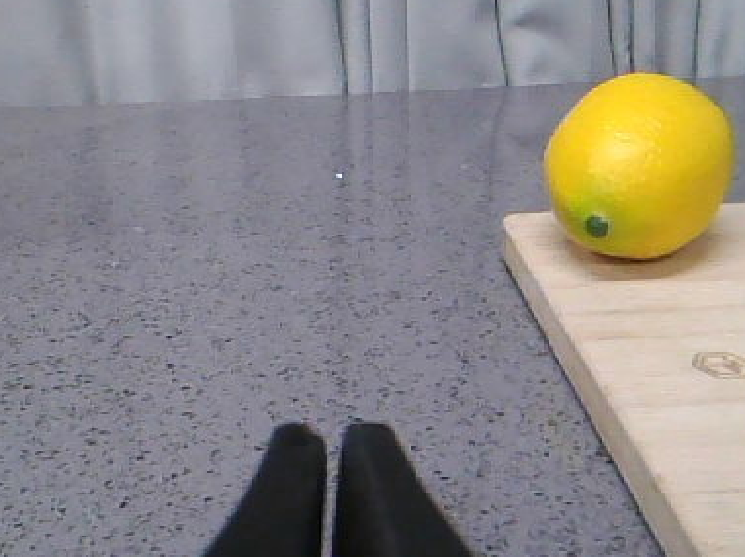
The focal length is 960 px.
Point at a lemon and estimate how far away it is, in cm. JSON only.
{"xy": [638, 161], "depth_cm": 33.9}
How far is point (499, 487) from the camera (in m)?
0.273
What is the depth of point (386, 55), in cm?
72.6
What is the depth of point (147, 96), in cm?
73.5
